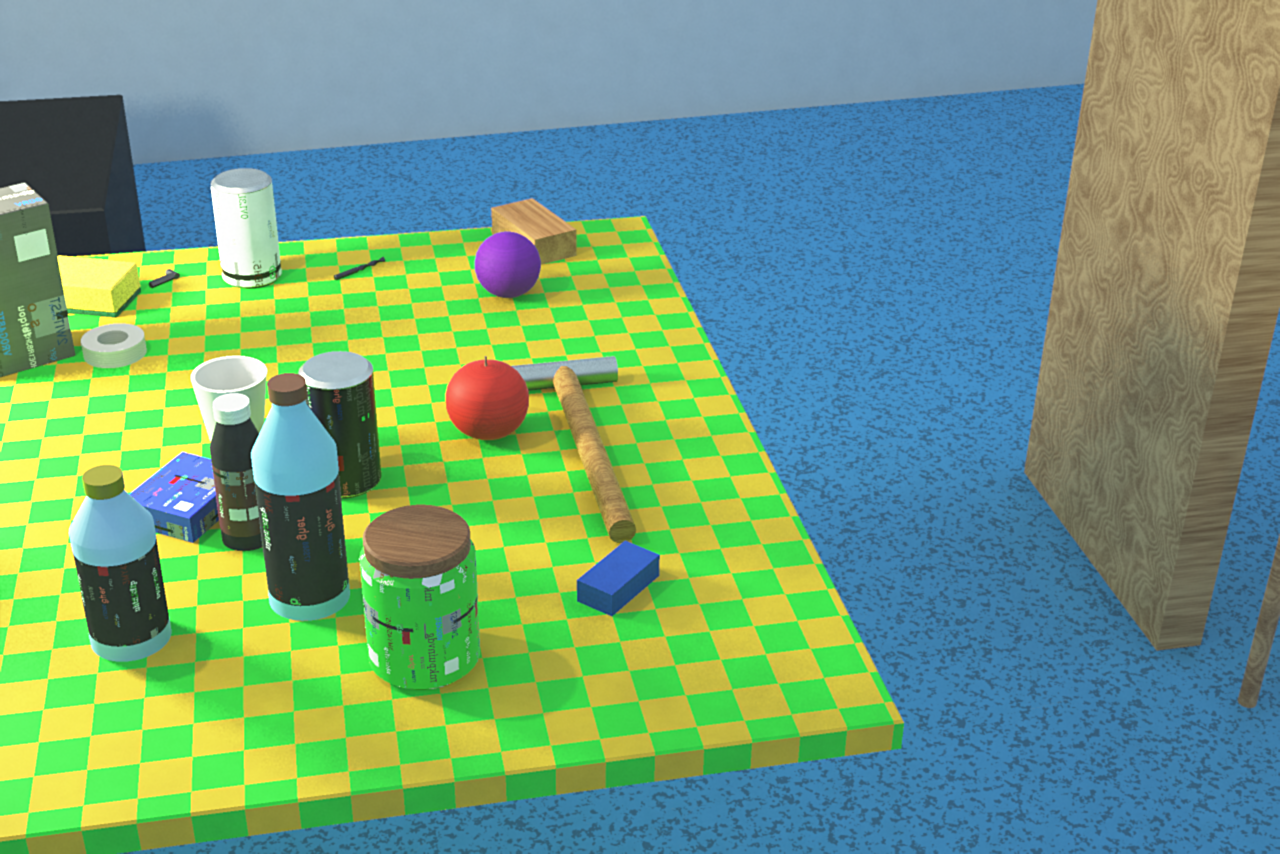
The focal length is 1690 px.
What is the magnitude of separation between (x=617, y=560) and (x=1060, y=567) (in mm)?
1627

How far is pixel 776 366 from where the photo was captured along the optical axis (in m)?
3.466

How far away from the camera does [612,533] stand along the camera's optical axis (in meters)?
1.481

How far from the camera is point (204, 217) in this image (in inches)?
159.97

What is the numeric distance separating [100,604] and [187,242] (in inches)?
108.82

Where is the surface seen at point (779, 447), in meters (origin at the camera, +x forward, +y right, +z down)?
(3.195, 0.264, 0.039)

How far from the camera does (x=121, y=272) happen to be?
1857 mm

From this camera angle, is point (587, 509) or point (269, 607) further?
point (587, 509)

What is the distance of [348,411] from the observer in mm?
1496

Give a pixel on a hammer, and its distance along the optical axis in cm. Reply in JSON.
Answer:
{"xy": [587, 431], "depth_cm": 160.3}

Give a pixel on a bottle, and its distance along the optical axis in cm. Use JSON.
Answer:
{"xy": [235, 472], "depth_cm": 142.9}

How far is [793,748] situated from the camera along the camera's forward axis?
1.283 metres

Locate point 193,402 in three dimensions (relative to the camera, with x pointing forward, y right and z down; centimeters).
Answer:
(169.0, -44.8, -2.5)

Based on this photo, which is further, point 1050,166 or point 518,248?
point 1050,166

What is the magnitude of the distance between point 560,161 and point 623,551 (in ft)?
10.071

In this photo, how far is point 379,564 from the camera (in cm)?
126.0

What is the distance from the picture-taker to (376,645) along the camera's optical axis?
4.274 ft

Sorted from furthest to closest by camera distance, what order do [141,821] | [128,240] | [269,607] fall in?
[128,240] > [269,607] > [141,821]

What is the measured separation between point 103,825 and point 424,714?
244mm
